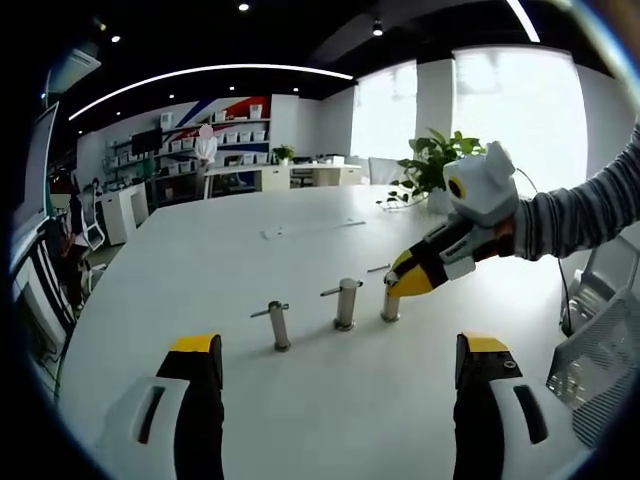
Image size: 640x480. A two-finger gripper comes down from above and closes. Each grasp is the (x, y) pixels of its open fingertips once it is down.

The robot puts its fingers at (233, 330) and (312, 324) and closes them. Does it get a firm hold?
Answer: Yes

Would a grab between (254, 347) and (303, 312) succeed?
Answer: Yes

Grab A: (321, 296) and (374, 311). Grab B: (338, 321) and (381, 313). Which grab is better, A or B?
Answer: A

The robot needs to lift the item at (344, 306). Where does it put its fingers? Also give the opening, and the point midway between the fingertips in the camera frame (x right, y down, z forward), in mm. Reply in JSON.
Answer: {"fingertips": [[331, 297], [364, 308]], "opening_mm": 42, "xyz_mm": [18, 68, 239]}

